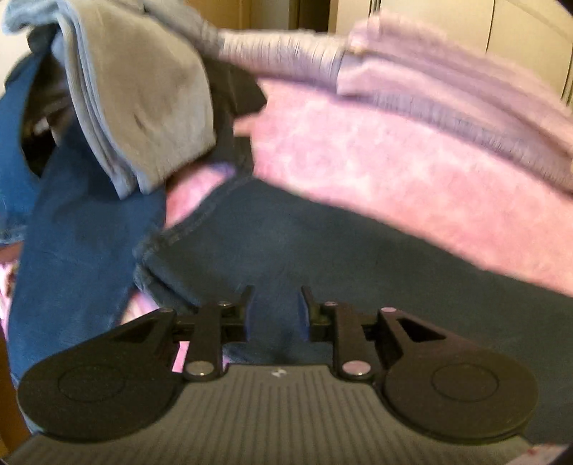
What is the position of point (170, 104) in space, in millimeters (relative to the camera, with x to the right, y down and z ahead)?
(-127, -139, 272)

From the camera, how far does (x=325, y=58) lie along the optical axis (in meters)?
0.56

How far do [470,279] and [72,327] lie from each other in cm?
34.8

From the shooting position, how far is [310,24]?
2.12 metres

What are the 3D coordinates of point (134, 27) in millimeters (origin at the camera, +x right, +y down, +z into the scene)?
(-152, -207, 191)

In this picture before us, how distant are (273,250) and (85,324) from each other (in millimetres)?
169

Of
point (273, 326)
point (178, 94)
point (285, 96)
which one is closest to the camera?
point (273, 326)

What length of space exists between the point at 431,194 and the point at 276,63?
1.775 ft

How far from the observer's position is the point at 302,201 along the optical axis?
257 mm

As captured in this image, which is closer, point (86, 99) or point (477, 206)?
point (86, 99)

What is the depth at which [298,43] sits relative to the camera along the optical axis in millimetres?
584

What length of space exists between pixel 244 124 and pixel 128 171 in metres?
0.25

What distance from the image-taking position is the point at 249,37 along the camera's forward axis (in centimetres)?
62.1

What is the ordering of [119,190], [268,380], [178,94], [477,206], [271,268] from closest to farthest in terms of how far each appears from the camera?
1. [268,380]
2. [271,268]
3. [119,190]
4. [178,94]
5. [477,206]

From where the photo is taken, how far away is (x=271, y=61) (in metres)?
0.63

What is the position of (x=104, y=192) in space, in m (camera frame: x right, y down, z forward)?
(-0.182, -0.031, 0.234)

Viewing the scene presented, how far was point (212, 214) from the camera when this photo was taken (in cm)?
24.3

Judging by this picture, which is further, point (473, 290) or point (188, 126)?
point (188, 126)

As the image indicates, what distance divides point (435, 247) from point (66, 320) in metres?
0.34

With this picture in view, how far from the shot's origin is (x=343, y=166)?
0.36 meters

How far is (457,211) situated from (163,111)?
399mm

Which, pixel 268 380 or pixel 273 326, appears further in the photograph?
pixel 273 326

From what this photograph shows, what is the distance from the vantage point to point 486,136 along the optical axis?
1.550 feet
